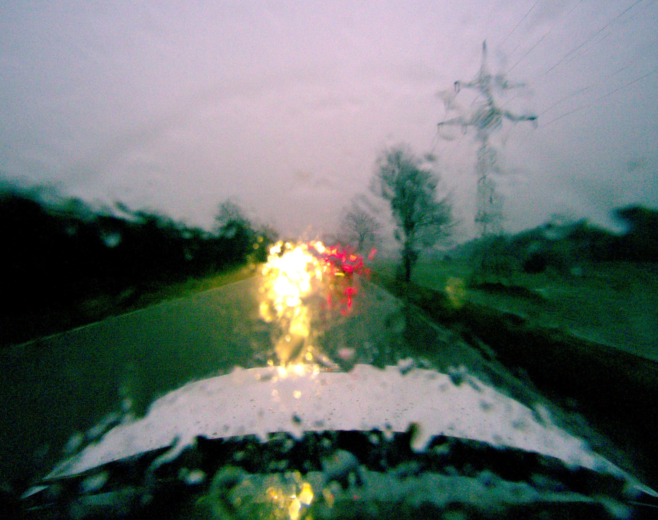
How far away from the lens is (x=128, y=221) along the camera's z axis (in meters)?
17.9

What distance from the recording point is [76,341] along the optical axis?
208 inches

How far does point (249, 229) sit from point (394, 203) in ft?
78.2

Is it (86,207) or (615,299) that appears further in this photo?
(615,299)

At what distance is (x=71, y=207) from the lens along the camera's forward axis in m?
16.6

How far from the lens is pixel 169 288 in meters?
14.7

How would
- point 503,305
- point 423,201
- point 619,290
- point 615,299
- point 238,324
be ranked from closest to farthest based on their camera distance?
point 238,324 < point 423,201 < point 503,305 < point 615,299 < point 619,290

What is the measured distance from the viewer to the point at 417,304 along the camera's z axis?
29.2 feet

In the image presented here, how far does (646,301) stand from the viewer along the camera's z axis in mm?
28164

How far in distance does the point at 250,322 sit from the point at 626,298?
3958cm

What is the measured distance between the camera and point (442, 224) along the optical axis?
71.5 ft

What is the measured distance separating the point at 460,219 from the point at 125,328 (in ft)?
68.8

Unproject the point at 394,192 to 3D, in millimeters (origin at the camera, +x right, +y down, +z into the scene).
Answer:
(5116, -5276, 22812)

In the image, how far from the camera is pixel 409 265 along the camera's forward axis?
24.9 m

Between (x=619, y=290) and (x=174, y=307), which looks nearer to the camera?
(x=174, y=307)

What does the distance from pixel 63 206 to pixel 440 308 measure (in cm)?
1982

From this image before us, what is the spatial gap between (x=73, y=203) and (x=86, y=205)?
1.93 ft

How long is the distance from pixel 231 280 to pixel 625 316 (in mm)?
28644

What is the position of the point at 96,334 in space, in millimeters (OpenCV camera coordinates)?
(-4634, 1450, 5783)

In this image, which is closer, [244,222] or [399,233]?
[399,233]

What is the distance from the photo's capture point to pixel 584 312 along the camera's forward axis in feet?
76.7

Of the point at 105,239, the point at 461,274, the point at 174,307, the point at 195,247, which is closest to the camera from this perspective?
the point at 461,274

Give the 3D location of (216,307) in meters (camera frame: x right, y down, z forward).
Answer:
(-3.37, 1.40, 8.73)
